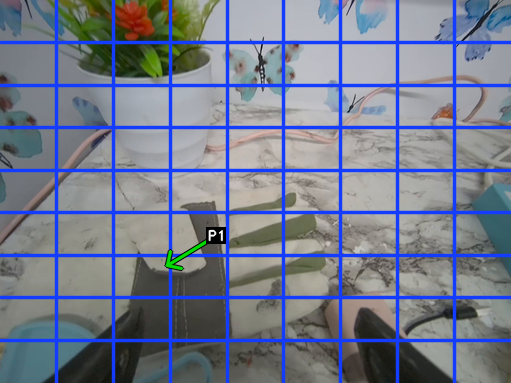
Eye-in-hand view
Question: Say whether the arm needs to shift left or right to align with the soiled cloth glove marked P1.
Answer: Left

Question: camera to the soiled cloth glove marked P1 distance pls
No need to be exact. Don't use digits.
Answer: Eighteen centimetres

